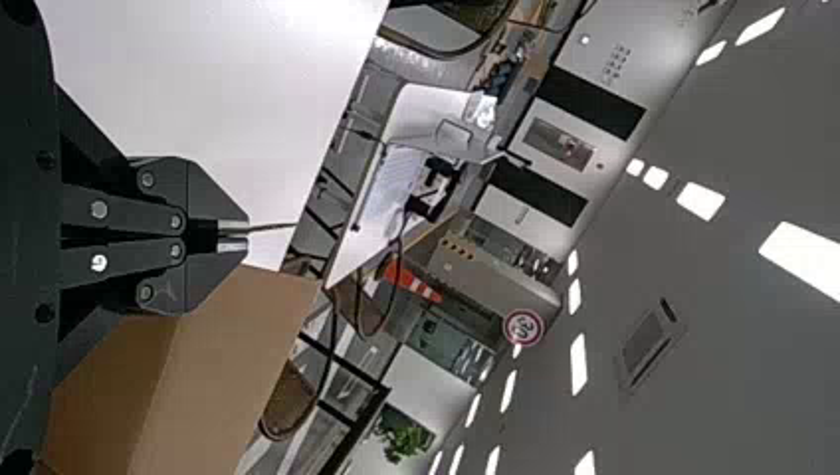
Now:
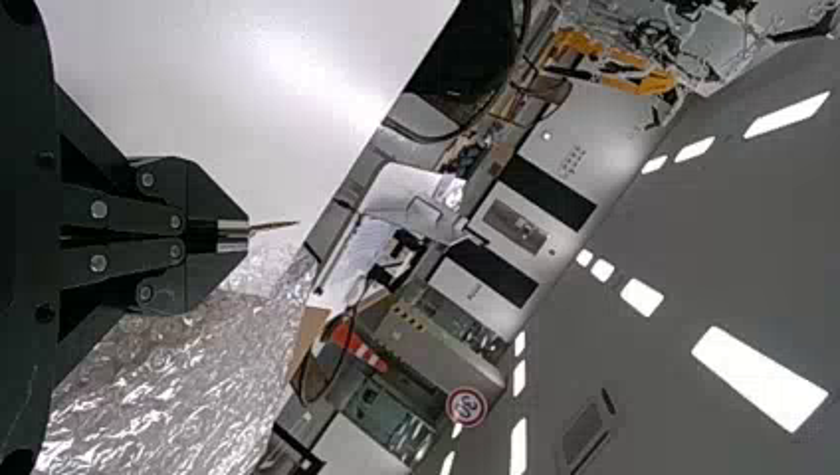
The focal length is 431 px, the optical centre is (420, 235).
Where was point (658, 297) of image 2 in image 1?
[719, 199]
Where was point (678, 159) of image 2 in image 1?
[740, 41]
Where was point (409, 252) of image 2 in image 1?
[443, 179]
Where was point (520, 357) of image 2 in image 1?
[573, 276]
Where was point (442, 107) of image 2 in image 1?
[459, 16]
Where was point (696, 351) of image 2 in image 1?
[763, 249]
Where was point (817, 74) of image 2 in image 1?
out of view
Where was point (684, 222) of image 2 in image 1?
[747, 113]
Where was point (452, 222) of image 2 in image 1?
[485, 142]
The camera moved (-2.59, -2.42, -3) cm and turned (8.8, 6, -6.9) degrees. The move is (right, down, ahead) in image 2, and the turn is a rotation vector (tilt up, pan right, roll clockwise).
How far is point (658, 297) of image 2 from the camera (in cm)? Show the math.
Same point in image 1: (719, 199)
Lens distortion: small
Corrected for the turn = (719, 199) rotated by (-8.8, -6, 6.9) degrees = (656, 297)
Disparity in x = 656 - 658 = -2 px, too small to triangulate
Depth by eye: about 448.2 cm
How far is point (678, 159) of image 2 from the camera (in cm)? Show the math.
Same point in image 1: (740, 41)
Lens distortion: small
Corrected for the turn = (740, 41) rotated by (-8.8, -6, 6.9) degrees = (677, 158)
Disparity in x = 677 - 678 = -1 px, too small to triangulate
Depth by eye: about 728.9 cm
